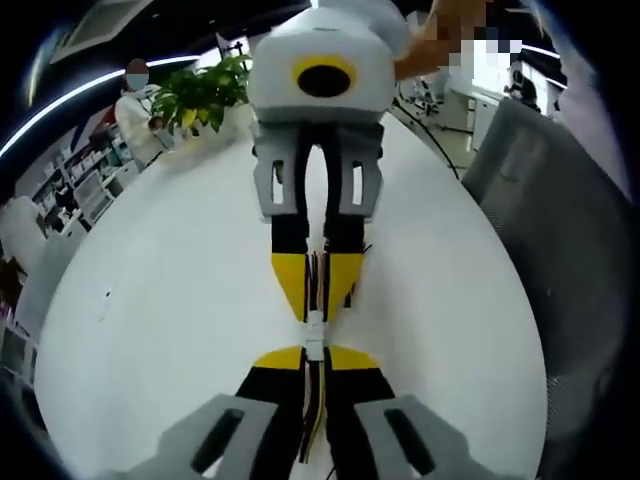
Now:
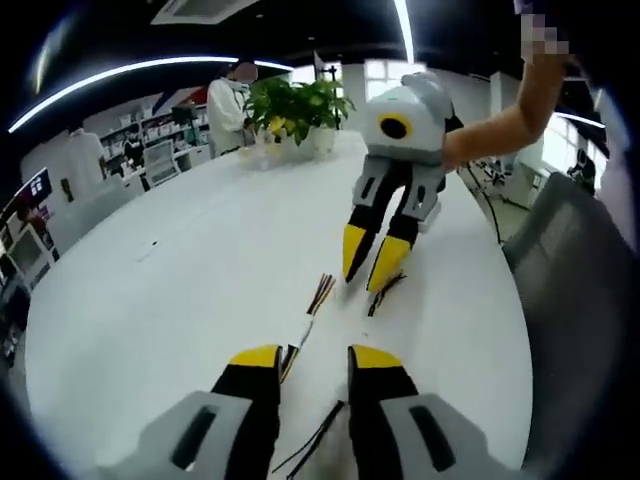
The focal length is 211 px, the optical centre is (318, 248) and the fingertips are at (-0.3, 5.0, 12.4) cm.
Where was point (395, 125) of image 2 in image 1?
[330, 75]
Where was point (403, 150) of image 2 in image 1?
[339, 112]
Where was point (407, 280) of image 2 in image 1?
[373, 250]
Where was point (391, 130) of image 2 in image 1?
[320, 84]
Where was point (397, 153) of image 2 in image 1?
[328, 113]
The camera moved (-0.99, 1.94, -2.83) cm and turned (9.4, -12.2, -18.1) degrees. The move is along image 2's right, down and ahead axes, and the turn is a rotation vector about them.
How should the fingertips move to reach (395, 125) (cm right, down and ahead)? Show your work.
Same point in image 1: (330, 75)
Lens distortion: too large to triangulate
Depth ≈ 14.6 cm
Right of the camera ≈ 6.4 cm
Down from the camera ≈ -10.2 cm
From the fingertips = (right, down, depth) - fingertips = (6.4, -10.2, 14.6) - (-0.3, 5.0, 12.4) = (6.7, -15.2, 2.2) cm
Would the fingertips close on that exact spot? no
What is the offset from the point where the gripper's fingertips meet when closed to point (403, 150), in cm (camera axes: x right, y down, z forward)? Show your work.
Same point in image 1: (339, 112)
Lens distortion: too large to triangulate
Depth ≈ 16.7 cm
Right of the camera ≈ 7.8 cm
Down from the camera ≈ -8.9 cm
From the fingertips = (right, down, depth) - fingertips = (7.8, -8.9, 16.7) - (-0.3, 5.0, 12.4) = (8.1, -13.9, 4.3) cm
Would the fingertips close on that exact spot? no
